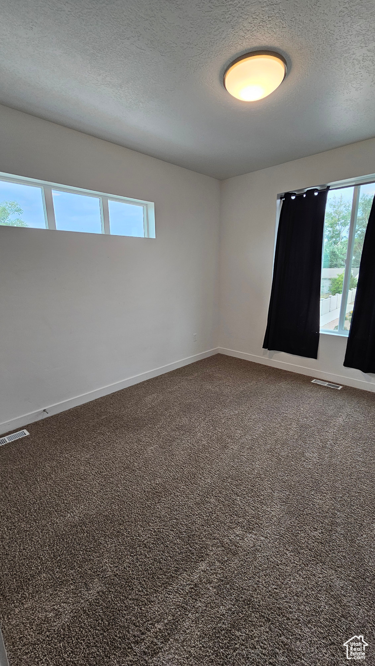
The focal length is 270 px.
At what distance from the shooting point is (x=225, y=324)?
4.45 m

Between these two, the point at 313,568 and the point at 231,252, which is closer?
the point at 313,568

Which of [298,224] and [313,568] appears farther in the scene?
[298,224]

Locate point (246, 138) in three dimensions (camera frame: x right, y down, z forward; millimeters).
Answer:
(579, -1918, 2688)

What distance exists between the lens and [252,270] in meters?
3.96

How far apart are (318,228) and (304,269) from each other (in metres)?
0.49

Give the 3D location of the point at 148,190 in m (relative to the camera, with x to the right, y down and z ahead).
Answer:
(-0.46, -1.66, 3.16)

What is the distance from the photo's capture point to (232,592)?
1212 mm

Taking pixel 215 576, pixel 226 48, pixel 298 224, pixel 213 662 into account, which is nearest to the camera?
pixel 213 662

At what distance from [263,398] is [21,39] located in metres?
3.29

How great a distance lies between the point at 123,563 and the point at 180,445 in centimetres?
95

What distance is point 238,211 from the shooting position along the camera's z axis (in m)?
3.96

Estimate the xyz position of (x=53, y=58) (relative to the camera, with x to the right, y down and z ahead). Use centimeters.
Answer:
(-81, -166, 164)

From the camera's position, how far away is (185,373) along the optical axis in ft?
12.2

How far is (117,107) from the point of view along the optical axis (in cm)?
215

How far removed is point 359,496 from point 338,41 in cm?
270

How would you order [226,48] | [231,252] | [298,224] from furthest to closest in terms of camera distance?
[231,252] > [298,224] > [226,48]

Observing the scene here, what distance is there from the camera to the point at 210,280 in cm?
423

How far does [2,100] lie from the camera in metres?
2.05

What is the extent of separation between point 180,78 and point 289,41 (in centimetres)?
69

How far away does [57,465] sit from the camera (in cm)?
201

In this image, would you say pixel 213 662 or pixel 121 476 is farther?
pixel 121 476

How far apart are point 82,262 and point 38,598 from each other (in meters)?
2.45
